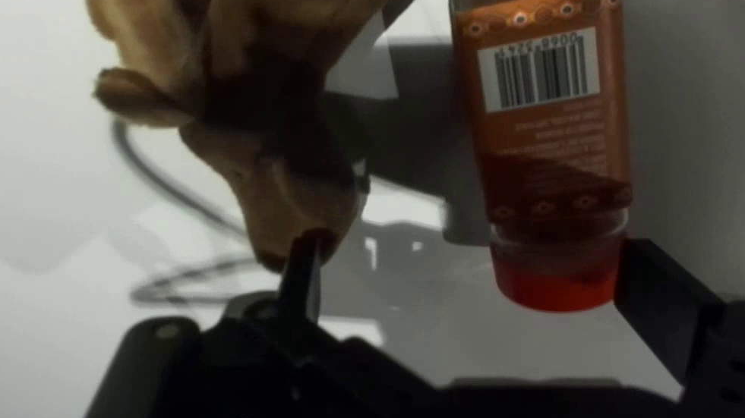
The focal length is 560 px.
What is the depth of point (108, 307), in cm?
26.6
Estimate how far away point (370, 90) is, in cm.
20.5
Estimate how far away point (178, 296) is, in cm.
25.7
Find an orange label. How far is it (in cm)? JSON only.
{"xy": [549, 102], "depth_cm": 15.1}
